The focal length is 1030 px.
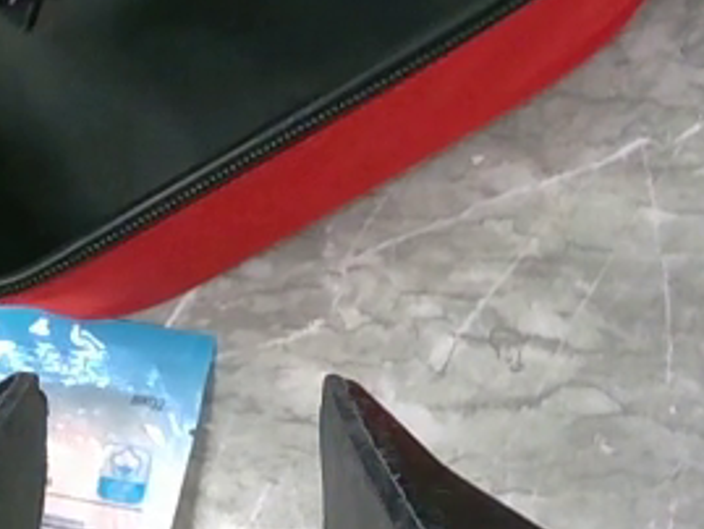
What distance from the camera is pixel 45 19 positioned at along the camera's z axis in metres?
0.329

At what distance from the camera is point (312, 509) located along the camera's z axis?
12.00 inches

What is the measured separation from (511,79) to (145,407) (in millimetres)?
142

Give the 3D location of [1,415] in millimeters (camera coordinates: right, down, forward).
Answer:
(-42, 18, 120)

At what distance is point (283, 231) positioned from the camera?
0.297 m

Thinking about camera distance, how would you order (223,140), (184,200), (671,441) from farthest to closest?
(223,140)
(671,441)
(184,200)

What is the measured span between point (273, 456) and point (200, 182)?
113 mm

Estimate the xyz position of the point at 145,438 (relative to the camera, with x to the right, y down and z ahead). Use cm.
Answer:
(-6.3, 5.3, 30.6)

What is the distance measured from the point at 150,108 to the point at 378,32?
0.243 feet

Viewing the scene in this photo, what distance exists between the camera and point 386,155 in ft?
0.915

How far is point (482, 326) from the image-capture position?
0.305 meters

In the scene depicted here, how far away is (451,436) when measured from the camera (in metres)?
0.303

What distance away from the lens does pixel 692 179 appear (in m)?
0.302

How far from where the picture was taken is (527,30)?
0.240m

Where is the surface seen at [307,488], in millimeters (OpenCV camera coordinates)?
(-14, 66, 306)

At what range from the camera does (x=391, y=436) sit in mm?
119

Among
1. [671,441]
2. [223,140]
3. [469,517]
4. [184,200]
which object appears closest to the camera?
[469,517]

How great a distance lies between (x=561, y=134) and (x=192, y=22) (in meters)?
0.118

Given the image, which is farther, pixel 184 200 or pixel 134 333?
pixel 134 333

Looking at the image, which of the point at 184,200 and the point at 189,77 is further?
the point at 189,77

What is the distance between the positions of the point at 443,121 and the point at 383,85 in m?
0.057

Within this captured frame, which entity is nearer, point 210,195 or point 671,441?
point 210,195
